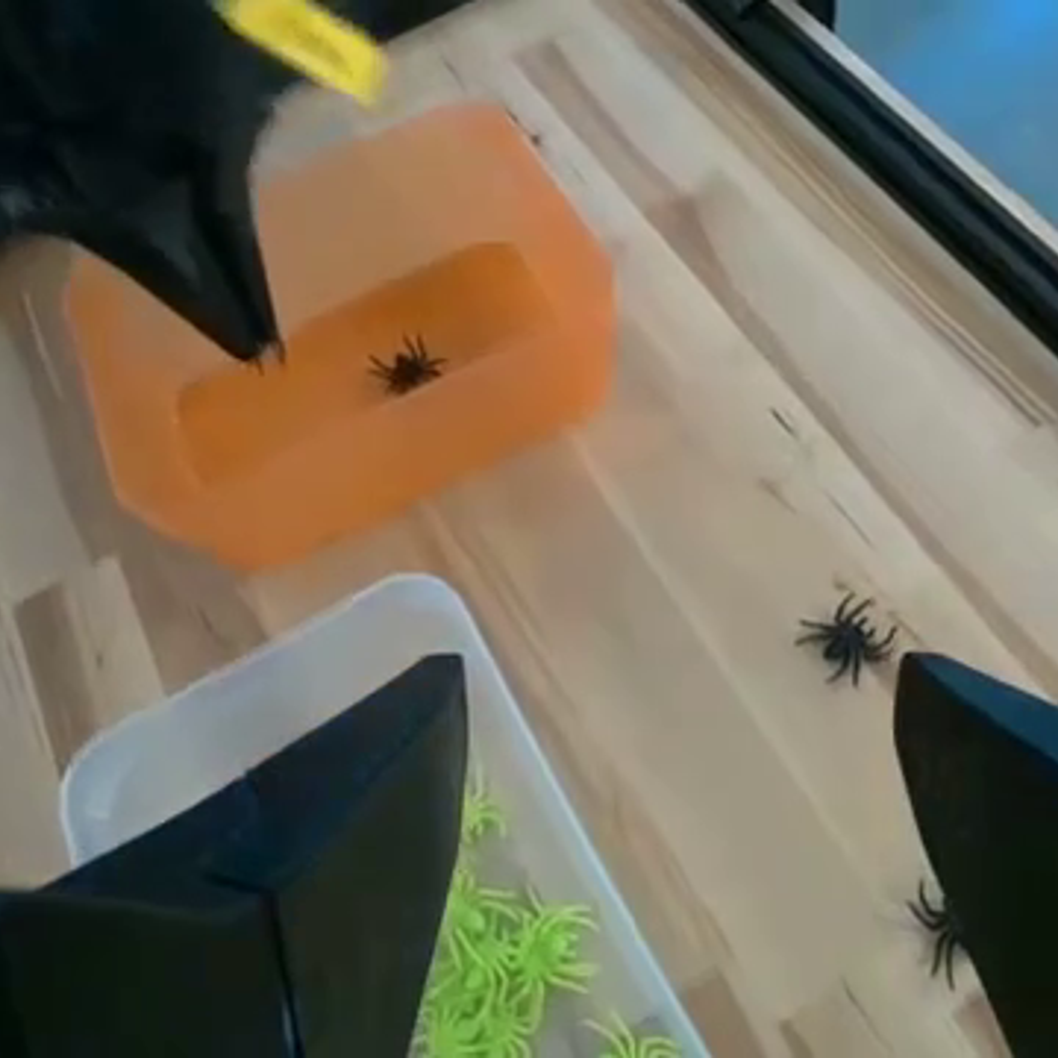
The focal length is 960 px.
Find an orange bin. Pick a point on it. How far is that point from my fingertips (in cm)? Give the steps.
Where the fingertips would meet: at (699, 692), depth ≈ 10.9 cm
Orange bin: at (427, 239), depth ≈ 42.1 cm
Ahead = object depth - fingertip depth = 42.1 - 10.9 = 31.2 cm
Right of the fingertips ≈ -9.0 cm
Down from the fingertips ≈ -14.6 cm
Distance = sqrt(ahead^2 + right^2 + down^2) = sqrt(31.2^2 + (-9.0)^2 + (-14.6)^2) = 35.6 cm
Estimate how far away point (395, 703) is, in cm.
8.9
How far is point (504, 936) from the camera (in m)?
0.295
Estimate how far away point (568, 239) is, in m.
0.359
